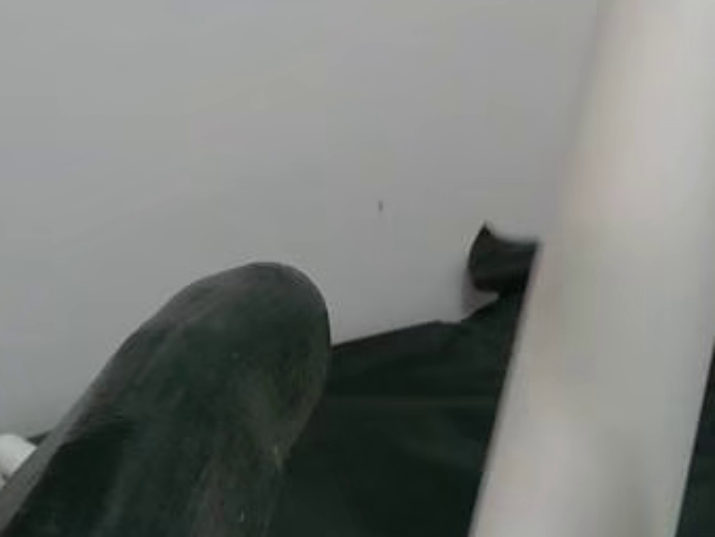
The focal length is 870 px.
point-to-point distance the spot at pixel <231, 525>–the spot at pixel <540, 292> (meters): 0.062
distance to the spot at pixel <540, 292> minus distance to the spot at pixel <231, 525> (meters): 0.047
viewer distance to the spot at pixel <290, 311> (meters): 0.096
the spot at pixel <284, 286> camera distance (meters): 0.099
